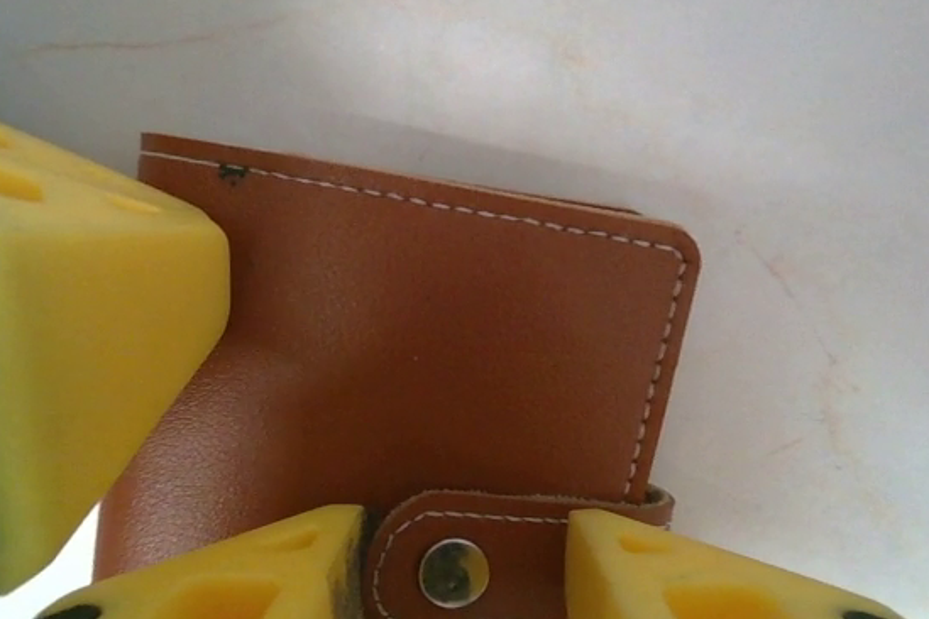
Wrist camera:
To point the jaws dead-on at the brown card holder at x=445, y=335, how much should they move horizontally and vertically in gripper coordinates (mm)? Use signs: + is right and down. (-3, -29)
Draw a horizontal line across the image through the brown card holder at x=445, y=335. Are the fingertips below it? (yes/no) Yes.
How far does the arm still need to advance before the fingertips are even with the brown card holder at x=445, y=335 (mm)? 7
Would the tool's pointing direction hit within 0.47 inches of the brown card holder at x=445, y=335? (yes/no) No.
